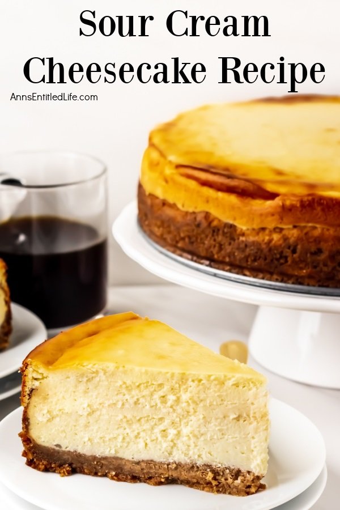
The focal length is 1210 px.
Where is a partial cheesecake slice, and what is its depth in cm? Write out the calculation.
Location: (144, 407)
Opposite edges: (24, 382), (267, 434)
Span in pixels = sqrt((267 - 24)^2 + (434 - 382)^2) = 249 px
Actual span: about 11.1 cm
Distance = focal length * actual span / span in pixels = 1210 * 11.1 / 249 = 53.9 cm
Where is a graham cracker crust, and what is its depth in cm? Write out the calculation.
Location: (141, 470)
Opposite edges: (22, 454), (264, 487)
Span in pixels = sqrt((264 - 22)^2 + (487 - 454)^2) = 244 px
Actual span: about 10.9 cm
Distance = focal length * actual span / span in pixels = 1210 * 10.9 / 244 = 54.1 cm
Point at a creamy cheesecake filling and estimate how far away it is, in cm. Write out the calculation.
Location: (151, 416)
Opposite edges: (29, 404), (267, 428)
Span in pixels = sqrt((267 - 29)^2 + (428 - 404)^2) = 239 px
Actual span: about 10.6 cm
Distance = focal length * actual span / span in pixels = 1210 * 10.6 / 239 = 53.7 cm
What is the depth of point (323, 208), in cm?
58.9
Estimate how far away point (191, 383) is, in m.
0.531
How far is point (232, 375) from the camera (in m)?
0.526
